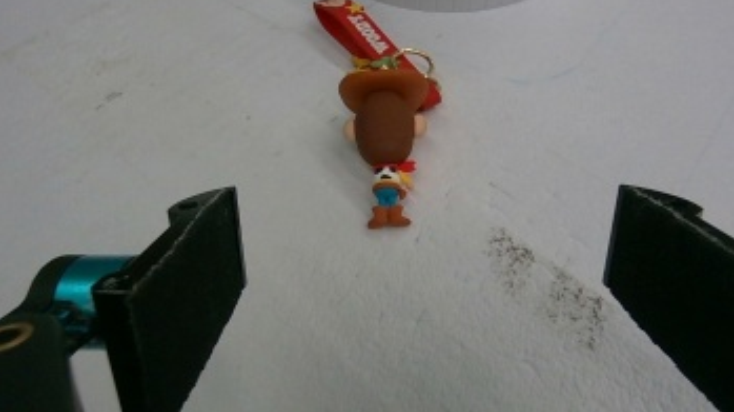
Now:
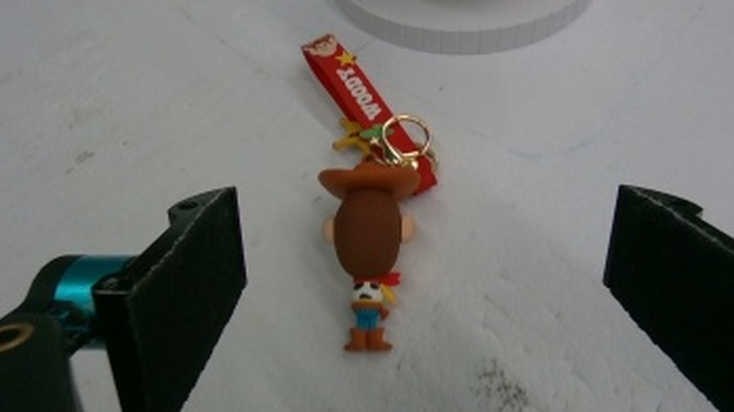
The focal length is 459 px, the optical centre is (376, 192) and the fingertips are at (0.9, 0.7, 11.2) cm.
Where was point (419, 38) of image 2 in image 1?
out of view
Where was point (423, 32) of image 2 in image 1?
out of view
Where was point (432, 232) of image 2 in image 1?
[439, 138]
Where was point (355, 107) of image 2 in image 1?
[365, 45]
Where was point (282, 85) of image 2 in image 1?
[295, 37]
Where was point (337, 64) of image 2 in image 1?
[347, 12]
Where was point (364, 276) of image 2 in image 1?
[384, 162]
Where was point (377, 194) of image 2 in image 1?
[393, 96]
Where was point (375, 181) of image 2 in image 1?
[391, 81]
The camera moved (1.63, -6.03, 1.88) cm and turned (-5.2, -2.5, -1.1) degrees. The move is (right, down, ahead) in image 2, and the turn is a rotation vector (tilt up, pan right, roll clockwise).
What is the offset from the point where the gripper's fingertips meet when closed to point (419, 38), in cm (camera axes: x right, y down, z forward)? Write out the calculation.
Same point in image 1: out of view, so can't triangulate
Depth by eye ≈ 24.7 cm
Right of the camera = (x − centre x) × depth ÷ focal length = (419 − 376) × 24.7 ÷ 459 = 2.3 cm
Down from the camera = (y − centre y) × depth ÷ focal length = (38 − 192) × 24.7 ÷ 459 = -8.3 cm
From the fingertips = (right, down, depth) − fingertips = (2.3, -8.3, 24.7) − (0.9, 0.7, 11.2) = (1.4, -9.0, 13.5) cm
Between the fingers? no
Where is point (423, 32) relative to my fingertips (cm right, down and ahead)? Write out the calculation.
Same point in image 1: out of view, so can't triangulate
Depth by eye ≈ 24.3 cm
Right of the camera = (x − centre x) × depth ÷ focal length = (423 − 376) × 24.3 ÷ 459 = 2.5 cm
Down from the camera = (y − centre y) × depth ÷ focal length = (32 − 192) × 24.3 ÷ 459 = -8.5 cm
From the fingertips = (right, down, depth) − fingertips = (2.5, -8.5, 24.3) − (0.9, 0.7, 11.2) = (1.6, -9.2, 13.1) cm
Between the fingers? no
